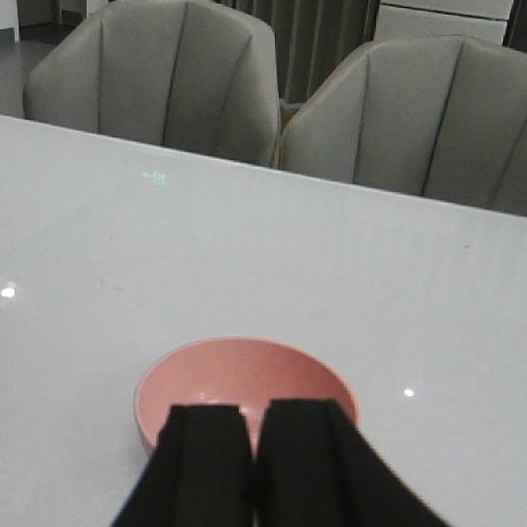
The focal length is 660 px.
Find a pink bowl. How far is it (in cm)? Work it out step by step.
Pixel: (244, 371)
Opposite edges: (136, 394), (349, 391)
Apparent span = sqrt((349 - 136)^2 + (394 - 391)^2) = 213 px
Actual span ≈ 13.4 cm
Distance from the camera = focal length * actual span / apparent span = 660 * 13.4 / 213 = 41.5 cm
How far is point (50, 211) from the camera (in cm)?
74.7
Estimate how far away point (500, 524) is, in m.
0.40
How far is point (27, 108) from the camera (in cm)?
120.6
